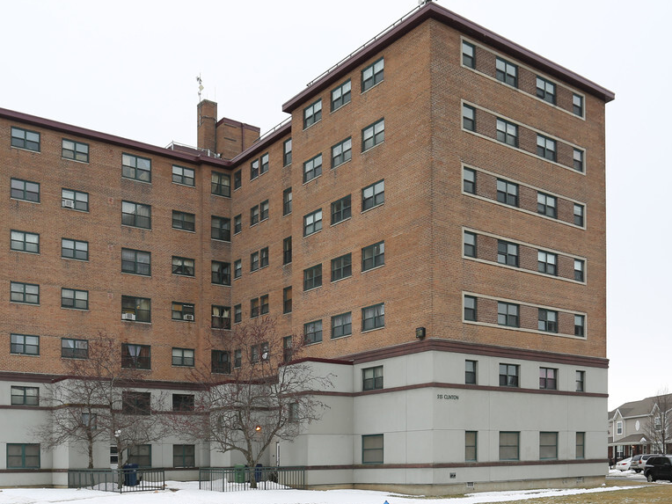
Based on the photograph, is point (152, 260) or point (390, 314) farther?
point (152, 260)

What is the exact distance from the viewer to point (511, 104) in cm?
4352

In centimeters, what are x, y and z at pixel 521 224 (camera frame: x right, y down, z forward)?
(930, -137, 4292)

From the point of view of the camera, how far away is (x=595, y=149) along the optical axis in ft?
157

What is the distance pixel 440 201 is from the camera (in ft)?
128

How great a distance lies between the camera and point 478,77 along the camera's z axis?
4197 cm

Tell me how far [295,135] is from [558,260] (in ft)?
54.3

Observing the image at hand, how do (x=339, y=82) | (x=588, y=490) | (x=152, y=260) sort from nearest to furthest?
(x=588, y=490)
(x=339, y=82)
(x=152, y=260)

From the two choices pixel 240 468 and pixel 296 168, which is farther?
pixel 296 168

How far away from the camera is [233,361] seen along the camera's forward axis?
2138 inches

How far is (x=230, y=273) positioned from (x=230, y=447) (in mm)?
18154

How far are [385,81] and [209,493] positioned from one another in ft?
71.0

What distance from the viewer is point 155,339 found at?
54148 mm

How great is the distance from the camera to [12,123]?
50308mm

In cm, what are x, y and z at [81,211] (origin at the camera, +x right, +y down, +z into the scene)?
(-1588, -252, 5224)

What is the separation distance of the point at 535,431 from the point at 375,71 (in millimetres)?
19765

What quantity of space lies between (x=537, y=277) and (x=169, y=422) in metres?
23.4

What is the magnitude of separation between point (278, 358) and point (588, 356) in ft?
54.9

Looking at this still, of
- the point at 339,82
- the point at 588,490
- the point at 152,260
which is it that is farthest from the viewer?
the point at 152,260

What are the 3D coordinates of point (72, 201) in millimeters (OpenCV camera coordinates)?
(-16351, -3113, 51989)

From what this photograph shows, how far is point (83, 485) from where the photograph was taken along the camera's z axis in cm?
4497

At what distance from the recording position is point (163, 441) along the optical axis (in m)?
51.7

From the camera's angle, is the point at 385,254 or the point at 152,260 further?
the point at 152,260
